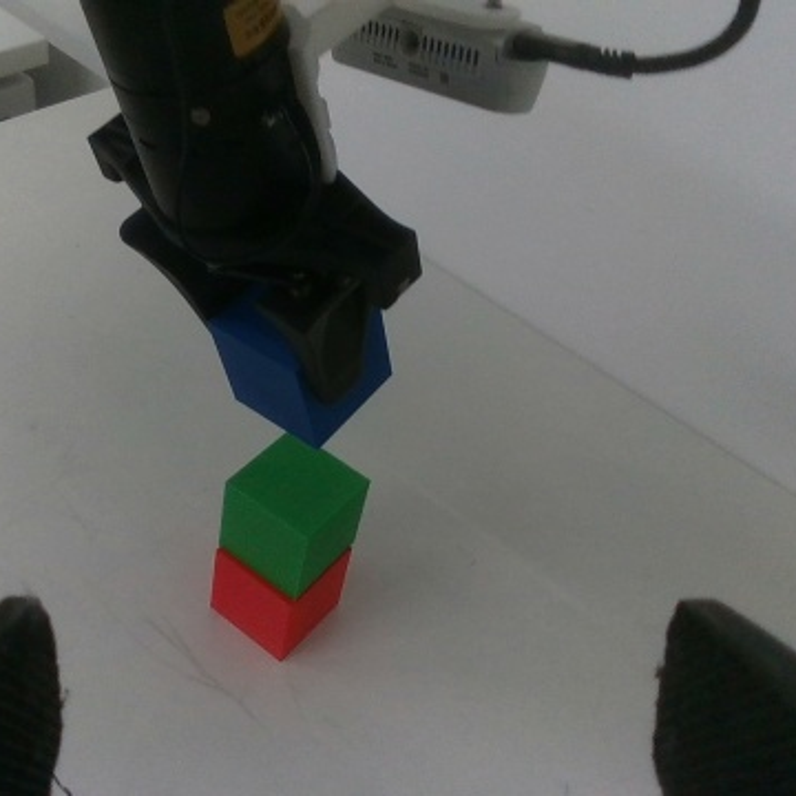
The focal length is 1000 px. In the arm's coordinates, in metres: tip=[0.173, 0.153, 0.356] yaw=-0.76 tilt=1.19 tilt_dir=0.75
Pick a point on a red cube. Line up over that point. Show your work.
Red cube: pixel (275, 618)
Going straight down, the gripper lands: below the picture
Offset right in the picture ≈ 0.023 m
Offset up in the picture ≈ 0.237 m
Picture right, in the arm's axes = (cos(yaw), sin(yaw)) = (cos(-0.76), sin(-0.76)) = (0.725, -0.689)
Picture up, in the arm's axes = (-sin(yaw), cos(yaw)) = (0.689, 0.725)
Move = offset right × picture right + offset up × picture up = 0.023 × (0.725, -0.689) + 0.237 × (0.689, 0.725) = (0.180, 0.156) m
Goal = tip + move = (0.173, 0.153) + (0.180, 0.156) = (0.353, 0.309) m
Length of the move = √(0.180² + 0.156²) = 0.238 m
Lined up before moving (within 0.02 m)? 0.238 ≥ 0.02, so no
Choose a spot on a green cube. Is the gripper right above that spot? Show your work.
Green cube: pixel (295, 496)
Going straight down, the gripper lands: below the picture
Offset right in the picture ≈ 0.022 m
Offset up in the picture ≈ 0.248 m
Picture right, in the arm's axes = (cos(yaw), sin(yaw)) = (cos(-0.76), sin(-0.76)) = (0.725, -0.689)
Picture up, in the arm's axes = (-sin(yaw), cos(yaw)) = (0.689, 0.725)
Move = offset right × picture right + offset up × picture up = 0.022 × (0.725, -0.689) + 0.248 × (0.689, 0.725) = (0.187, 0.165) m
Goal = tip + move = (0.173, 0.153) + (0.187, 0.165) = (0.360, 0.318) m
Length of the move = √(0.187² + 0.165²) = 0.249 m
Lined up (within 0.02 m)? 0.249 ≥ 0.02, so no
